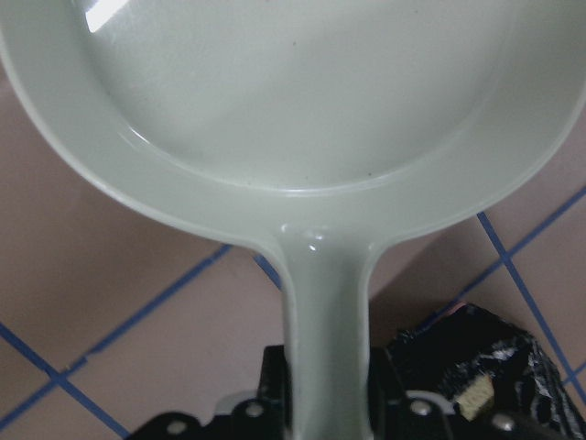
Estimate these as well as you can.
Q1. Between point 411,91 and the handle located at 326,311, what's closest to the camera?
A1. The handle located at 326,311.

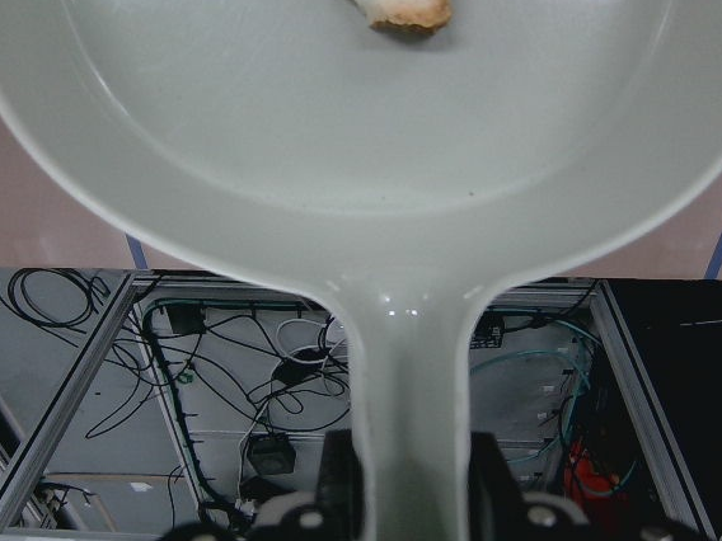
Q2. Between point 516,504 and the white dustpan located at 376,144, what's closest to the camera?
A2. Point 516,504.

